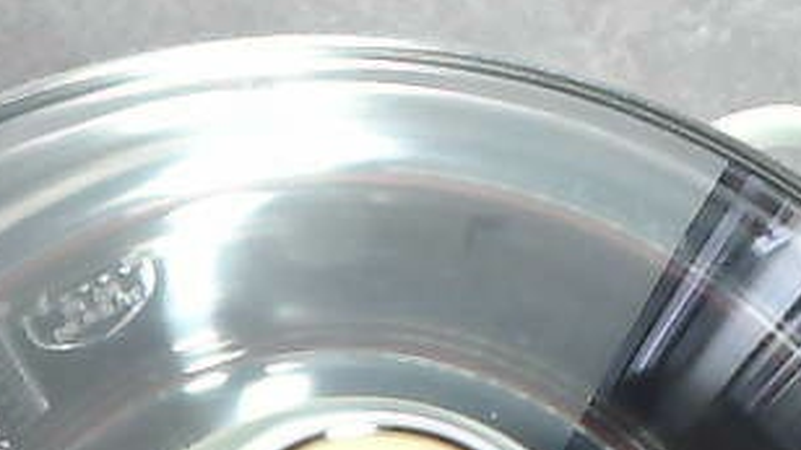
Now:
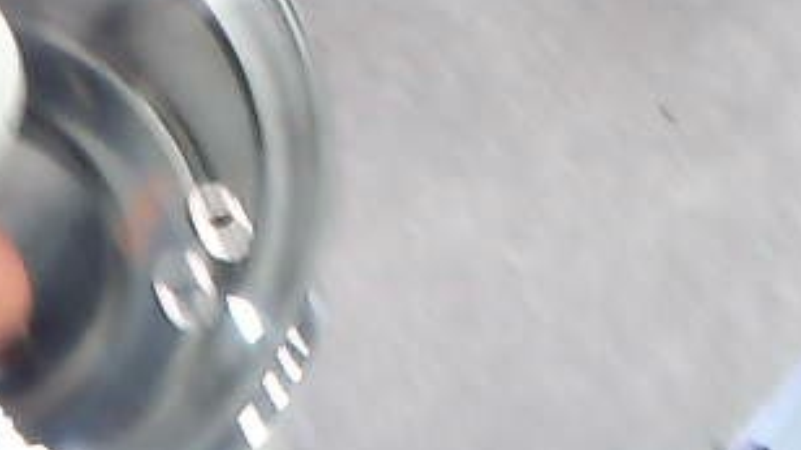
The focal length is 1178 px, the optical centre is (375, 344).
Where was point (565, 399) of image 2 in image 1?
out of view
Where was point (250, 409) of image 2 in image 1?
out of view
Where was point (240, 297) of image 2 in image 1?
out of view
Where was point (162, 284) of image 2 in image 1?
out of view
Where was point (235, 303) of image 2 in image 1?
out of view
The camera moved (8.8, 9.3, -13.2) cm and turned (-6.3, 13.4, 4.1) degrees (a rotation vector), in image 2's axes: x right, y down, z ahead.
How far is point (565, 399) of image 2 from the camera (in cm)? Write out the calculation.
Same point in image 1: out of view, so can't triangulate
Estimated depth ≈ 49.3 cm
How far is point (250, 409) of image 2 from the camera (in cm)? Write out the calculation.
Same point in image 1: out of view, so can't triangulate
Estimated depth ≈ 32.9 cm
